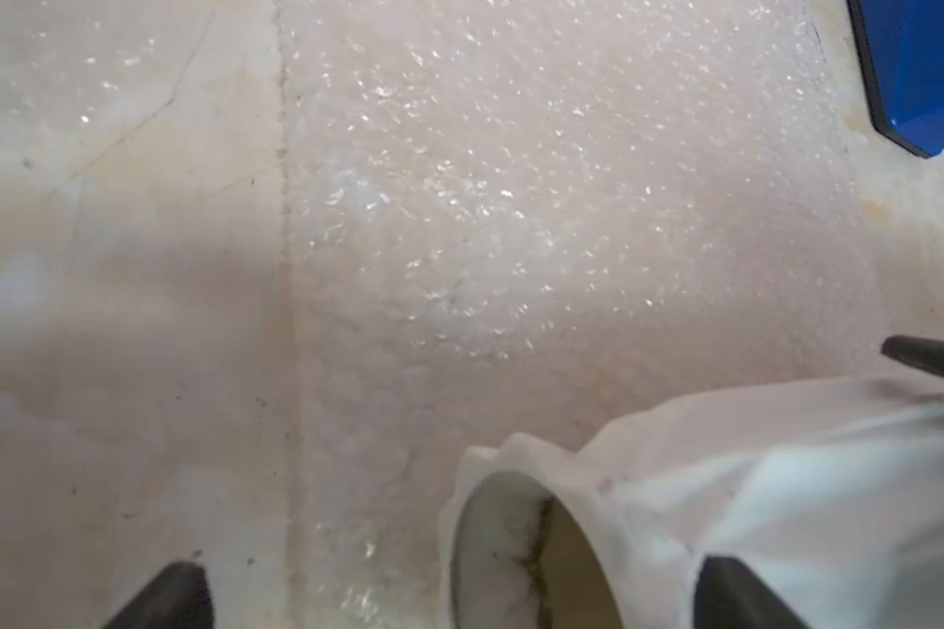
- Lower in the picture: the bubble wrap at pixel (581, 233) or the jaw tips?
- the jaw tips
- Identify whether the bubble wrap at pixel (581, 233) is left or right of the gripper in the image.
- right
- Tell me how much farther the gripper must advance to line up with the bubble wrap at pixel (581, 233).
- 136 millimeters
